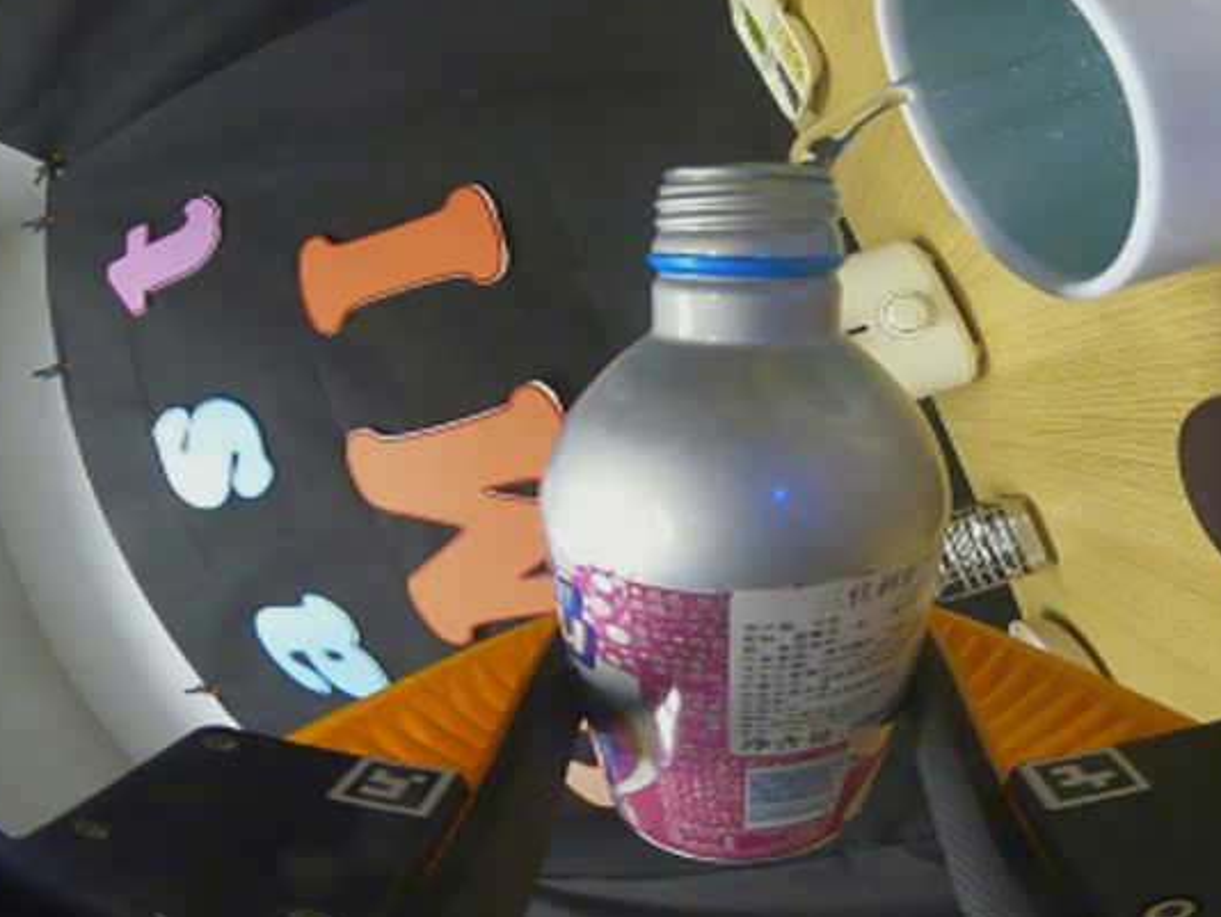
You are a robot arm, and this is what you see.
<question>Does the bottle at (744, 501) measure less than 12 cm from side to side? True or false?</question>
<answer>True.</answer>
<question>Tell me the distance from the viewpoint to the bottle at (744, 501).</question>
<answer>10 cm.</answer>
